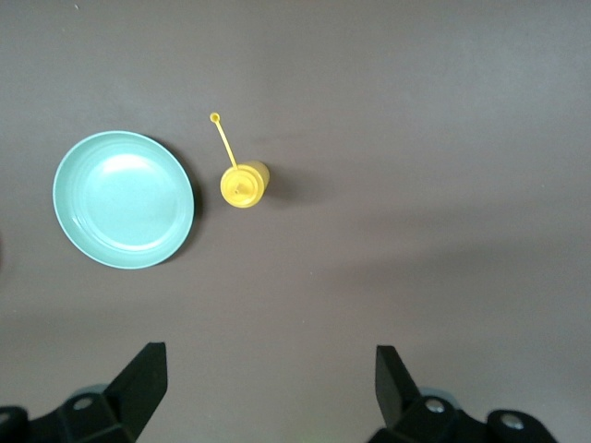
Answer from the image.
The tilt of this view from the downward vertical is 11 deg.
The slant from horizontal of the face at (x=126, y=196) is 1 deg.
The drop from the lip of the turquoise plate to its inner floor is 21 mm.
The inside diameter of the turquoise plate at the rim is 187 mm.
